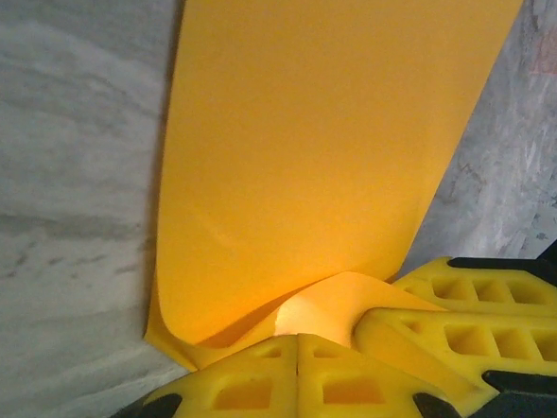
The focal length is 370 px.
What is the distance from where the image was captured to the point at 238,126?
0.192ft

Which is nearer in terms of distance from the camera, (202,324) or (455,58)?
(202,324)

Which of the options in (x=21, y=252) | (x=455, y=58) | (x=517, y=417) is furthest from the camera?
(x=455, y=58)

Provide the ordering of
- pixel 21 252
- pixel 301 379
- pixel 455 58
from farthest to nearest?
pixel 455 58, pixel 301 379, pixel 21 252

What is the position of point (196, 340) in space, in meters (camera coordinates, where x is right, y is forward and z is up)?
(-0.015, 0.067, -0.024)

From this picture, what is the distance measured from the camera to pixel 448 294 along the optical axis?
0.12m

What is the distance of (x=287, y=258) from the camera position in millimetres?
80

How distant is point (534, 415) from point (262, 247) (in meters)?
0.08

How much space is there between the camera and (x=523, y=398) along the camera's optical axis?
0.282ft

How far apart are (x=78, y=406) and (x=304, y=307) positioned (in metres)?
0.05

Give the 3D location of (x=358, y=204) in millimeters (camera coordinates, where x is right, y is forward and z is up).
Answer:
(21, 96, 1)

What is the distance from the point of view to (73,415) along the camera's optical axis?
5.4 centimetres

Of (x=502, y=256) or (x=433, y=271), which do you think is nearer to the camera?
(x=433, y=271)

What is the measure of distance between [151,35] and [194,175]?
0.76 inches

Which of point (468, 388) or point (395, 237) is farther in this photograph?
point (395, 237)

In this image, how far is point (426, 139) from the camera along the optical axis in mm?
116

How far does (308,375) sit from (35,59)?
0.205ft

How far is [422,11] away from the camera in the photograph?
8.7cm

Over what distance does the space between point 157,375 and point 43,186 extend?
0.129 feet

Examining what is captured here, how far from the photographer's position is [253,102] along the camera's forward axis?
0.06m

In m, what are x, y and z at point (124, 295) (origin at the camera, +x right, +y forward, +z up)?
(-0.022, 0.054, -0.012)

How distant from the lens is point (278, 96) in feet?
0.20

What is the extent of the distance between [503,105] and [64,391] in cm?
19.9
